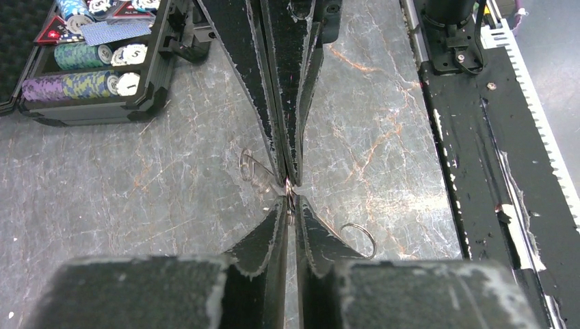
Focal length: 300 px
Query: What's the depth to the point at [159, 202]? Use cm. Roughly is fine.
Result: 40 centimeters.
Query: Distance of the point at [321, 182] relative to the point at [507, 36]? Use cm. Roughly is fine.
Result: 34 centimeters.
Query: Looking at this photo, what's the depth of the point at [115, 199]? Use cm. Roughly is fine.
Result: 41 centimeters.
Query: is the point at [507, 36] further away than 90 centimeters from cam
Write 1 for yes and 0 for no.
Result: 0
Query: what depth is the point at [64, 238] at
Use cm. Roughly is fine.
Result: 40 centimeters.
